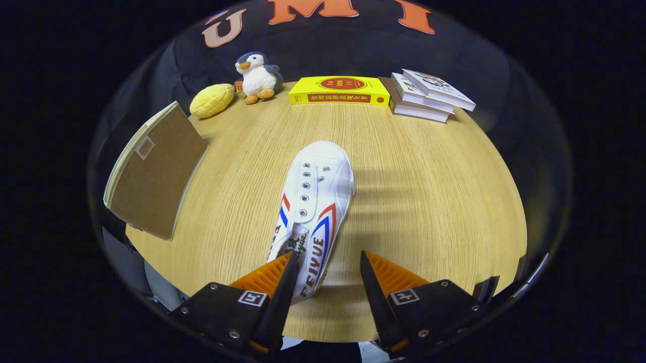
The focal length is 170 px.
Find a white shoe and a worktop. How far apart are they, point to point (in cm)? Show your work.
White shoe: pixel (315, 201), depth ~ 17.3 cm
Worktop: pixel (429, 201), depth ~ 21.0 cm
Offset in the image plane ~ 16.1 cm
Depth offset = 21.0 - 17.3 = 3.7 cm
Distance = sqrt(offset in the image plane**2 + depth offset**2) = sqrt(16.1**2 + 3.7**2) = 16.5 cm
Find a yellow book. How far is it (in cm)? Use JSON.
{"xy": [339, 91], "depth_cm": 34.2}
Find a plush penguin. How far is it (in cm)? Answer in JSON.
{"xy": [257, 75], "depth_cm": 35.3}
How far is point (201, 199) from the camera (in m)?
0.239
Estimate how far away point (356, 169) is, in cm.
24.9
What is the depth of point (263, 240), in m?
0.200
